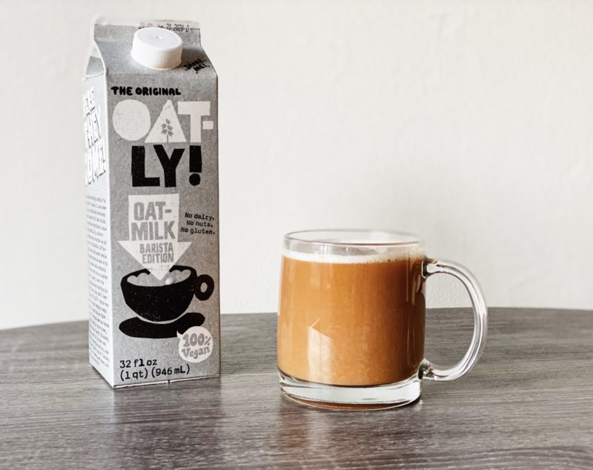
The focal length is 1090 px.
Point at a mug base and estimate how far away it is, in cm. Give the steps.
Position in the image: (350, 394)
Edges: (281, 390), (419, 396)
Apparent span = sqrt((419 - 281)^2 + (396 - 390)^2) = 138 px
Physical span ≈ 8.1 cm
Distance = focal length * physical span / apparent span = 1090 * 8.1 / 138 = 64.0 cm
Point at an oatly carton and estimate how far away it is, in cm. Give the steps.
Position in the image: (151, 205)
Edges: (148, 24), (154, 380)
Apparent span = sqrt((154 - 148)^2 + (380 - 24)^2) = 356 px
Physical span ≈ 22.1 cm
Distance = focal length * physical span / apparent span = 1090 * 22.1 / 356 = 67.7 cm
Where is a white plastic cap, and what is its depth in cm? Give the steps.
Position in the image: (157, 48)
Edges: (132, 42), (180, 53)
Apparent span = sqrt((180 - 132)^2 + (53 - 42)^2) = 49 px
Physical span ≈ 3.0 cm
Distance = focal length * physical span / apparent span = 1090 * 3.0 / 49 = 66.7 cm
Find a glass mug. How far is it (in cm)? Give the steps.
Position in the image: (361, 319)
Edges: (279, 299), (482, 347)
Apparent span = sqrt((482 - 279)^2 + (347 - 299)^2) = 209 px
Physical span ≈ 12.2 cm
Distance = focal length * physical span / apparent span = 1090 * 12.2 / 209 = 63.6 cm
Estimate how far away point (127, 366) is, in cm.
68.3
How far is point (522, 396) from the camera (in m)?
0.666
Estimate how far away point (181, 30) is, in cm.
70.1
